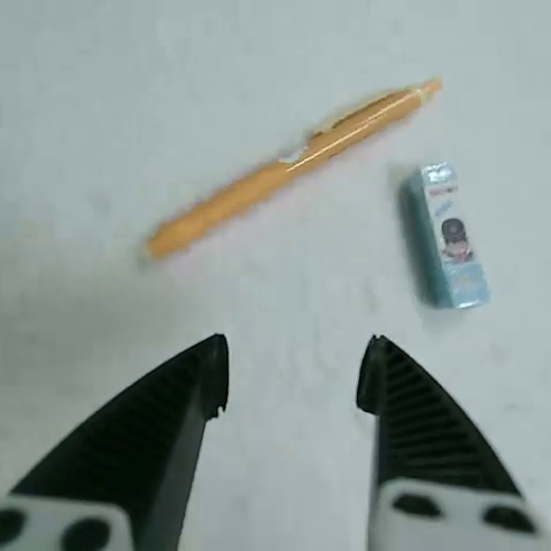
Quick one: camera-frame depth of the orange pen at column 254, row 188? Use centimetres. 22 cm
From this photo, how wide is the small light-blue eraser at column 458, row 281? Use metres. 0.02 m
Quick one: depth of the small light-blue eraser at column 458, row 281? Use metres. 0.22 m
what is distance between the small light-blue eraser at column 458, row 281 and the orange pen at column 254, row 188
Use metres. 0.09 m
